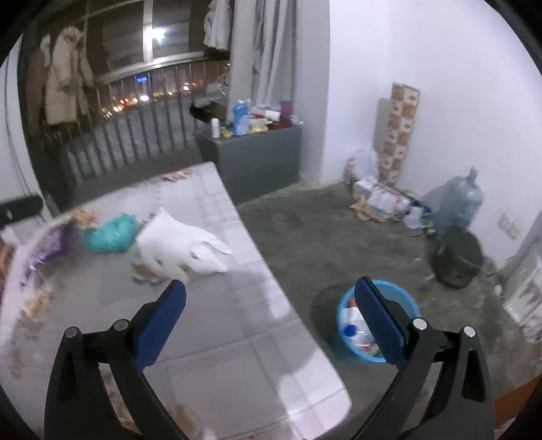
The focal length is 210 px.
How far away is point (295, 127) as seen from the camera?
1.145m

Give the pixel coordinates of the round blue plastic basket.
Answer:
[407,305]

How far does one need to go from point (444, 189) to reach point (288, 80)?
4.354 ft

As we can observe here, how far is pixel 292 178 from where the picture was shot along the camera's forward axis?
4.513ft

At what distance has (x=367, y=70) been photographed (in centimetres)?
98.7

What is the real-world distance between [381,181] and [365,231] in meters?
0.551

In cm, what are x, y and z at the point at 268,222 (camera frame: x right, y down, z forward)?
(0.5, -0.4, 110.9)

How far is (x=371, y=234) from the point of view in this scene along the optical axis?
1.020m

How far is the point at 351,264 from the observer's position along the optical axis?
2.874ft

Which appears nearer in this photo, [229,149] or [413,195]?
[229,149]

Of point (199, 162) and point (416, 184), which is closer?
point (416, 184)

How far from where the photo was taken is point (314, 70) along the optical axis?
101.1cm

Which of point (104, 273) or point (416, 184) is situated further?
point (416, 184)

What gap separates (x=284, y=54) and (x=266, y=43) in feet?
0.533

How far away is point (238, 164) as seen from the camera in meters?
1.079

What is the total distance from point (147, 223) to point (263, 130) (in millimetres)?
883

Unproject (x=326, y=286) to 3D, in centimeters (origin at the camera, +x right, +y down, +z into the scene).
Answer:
(23.5, 25.4, 79.3)

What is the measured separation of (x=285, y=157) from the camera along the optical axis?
123.5 centimetres
